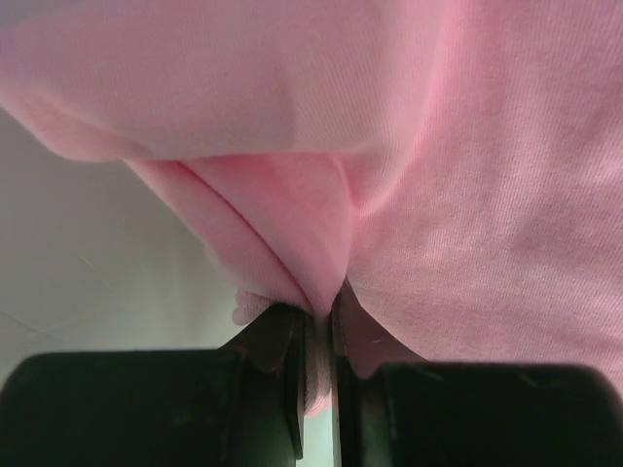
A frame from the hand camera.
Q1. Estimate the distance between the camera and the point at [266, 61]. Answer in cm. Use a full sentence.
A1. The point at [266, 61] is at a depth of 10.4 centimeters.

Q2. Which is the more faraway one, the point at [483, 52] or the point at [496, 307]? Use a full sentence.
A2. In terms of distance to the camera, between the point at [483, 52] and the point at [496, 307] the larger belongs to the point at [496, 307].

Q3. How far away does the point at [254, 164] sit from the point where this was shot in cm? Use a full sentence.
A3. From the look of it, the point at [254, 164] is 11.9 centimeters from the camera.

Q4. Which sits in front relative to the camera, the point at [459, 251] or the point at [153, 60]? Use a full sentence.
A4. Of the point at [153, 60] and the point at [459, 251], the one nearer the lens is the point at [153, 60].

